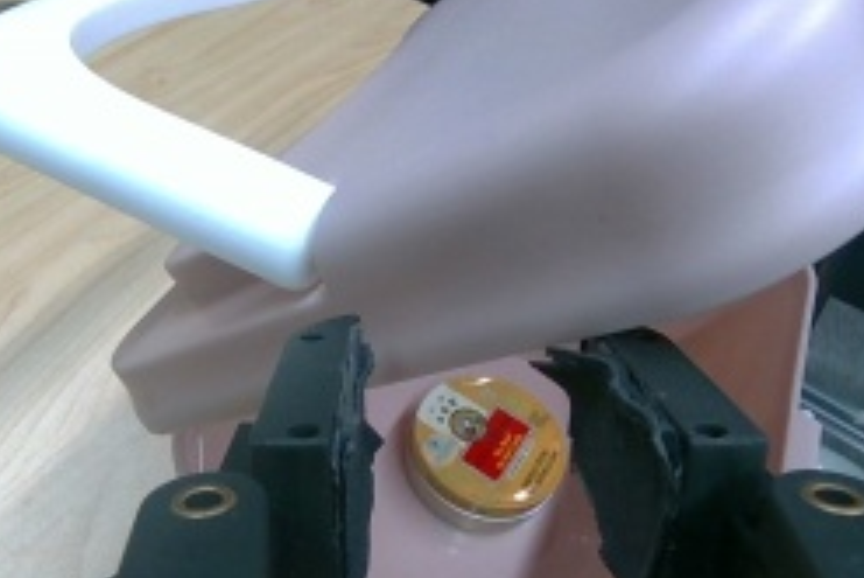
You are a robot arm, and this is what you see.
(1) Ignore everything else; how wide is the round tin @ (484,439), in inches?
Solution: 2.7 inches.
